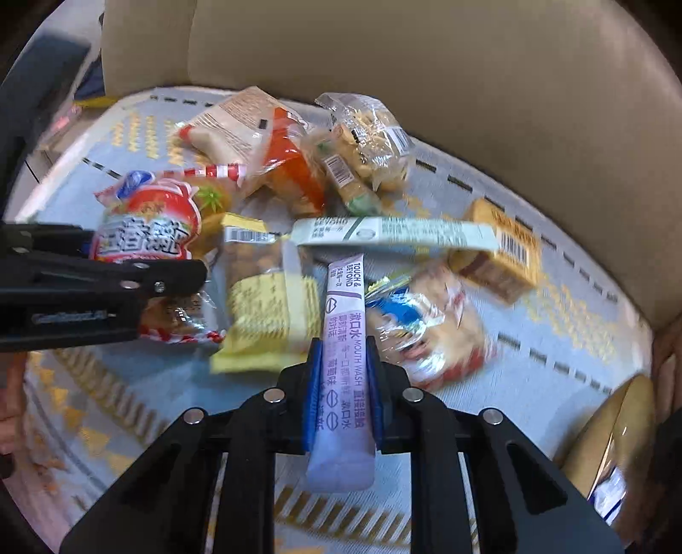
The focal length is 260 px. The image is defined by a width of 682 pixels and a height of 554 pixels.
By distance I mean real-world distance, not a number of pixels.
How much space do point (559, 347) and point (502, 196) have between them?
0.163 m

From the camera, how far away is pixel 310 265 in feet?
0.539

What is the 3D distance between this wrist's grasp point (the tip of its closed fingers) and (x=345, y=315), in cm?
1.8

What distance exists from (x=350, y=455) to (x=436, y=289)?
11.6 centimetres

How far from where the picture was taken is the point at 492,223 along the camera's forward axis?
0.172 meters

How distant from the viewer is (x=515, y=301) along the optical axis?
181 millimetres

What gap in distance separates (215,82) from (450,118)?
0.920ft

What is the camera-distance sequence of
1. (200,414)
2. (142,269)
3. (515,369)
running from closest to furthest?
1. (200,414)
2. (142,269)
3. (515,369)

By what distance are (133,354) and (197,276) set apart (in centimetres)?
9.3

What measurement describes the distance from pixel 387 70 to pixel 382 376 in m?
0.248

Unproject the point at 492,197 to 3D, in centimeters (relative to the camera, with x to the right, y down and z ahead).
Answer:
(15.3, -8.2, 22.3)

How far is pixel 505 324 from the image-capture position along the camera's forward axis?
175 millimetres

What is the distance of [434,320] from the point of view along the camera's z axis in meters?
0.152

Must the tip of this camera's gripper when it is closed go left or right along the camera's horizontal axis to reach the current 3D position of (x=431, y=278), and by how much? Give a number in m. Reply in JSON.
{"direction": "right", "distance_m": 0.060}

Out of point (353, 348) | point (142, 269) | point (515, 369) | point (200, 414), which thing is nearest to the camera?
point (200, 414)

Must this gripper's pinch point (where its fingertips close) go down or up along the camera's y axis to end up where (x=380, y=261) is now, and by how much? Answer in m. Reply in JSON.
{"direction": "up", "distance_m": 0.049}

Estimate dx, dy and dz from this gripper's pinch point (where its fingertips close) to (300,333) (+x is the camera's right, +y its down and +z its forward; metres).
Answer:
(-0.022, -0.008, 0.003)

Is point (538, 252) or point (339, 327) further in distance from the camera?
point (538, 252)

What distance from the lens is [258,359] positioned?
0.430 ft

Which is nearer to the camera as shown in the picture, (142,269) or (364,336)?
(142,269)

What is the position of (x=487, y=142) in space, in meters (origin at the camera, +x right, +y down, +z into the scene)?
(0.145, -0.135, 0.203)

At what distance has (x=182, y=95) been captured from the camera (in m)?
0.226

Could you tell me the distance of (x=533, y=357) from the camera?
0.545ft

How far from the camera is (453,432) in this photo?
0.059 metres

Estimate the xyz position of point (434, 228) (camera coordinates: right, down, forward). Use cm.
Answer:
(6.3, -3.4, 16.4)

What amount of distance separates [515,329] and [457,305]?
0.069 meters
